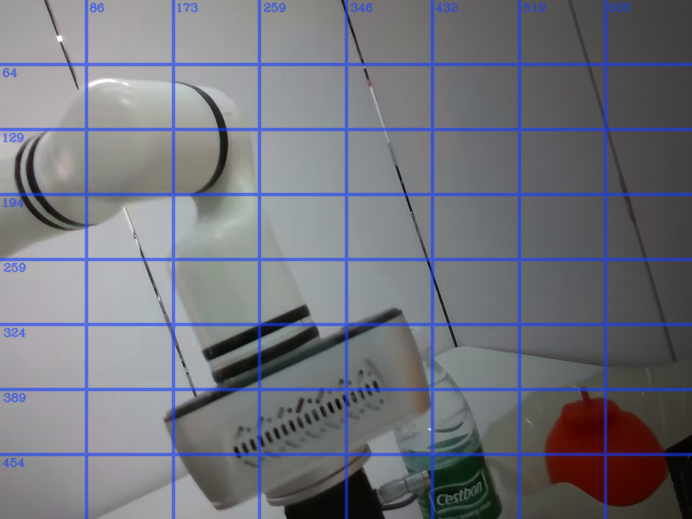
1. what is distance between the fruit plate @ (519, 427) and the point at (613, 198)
about 27.5cm
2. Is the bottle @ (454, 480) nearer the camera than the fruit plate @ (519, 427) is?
yes
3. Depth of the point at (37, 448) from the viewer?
about 83.4cm
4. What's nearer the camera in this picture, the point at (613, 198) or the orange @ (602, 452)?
the orange @ (602, 452)
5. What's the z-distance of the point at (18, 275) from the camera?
about 83.0cm
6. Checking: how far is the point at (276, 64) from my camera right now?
about 95.8cm
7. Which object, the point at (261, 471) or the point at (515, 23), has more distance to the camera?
the point at (515, 23)
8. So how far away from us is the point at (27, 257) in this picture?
about 83.4cm
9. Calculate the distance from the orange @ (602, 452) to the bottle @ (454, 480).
about 11.6cm
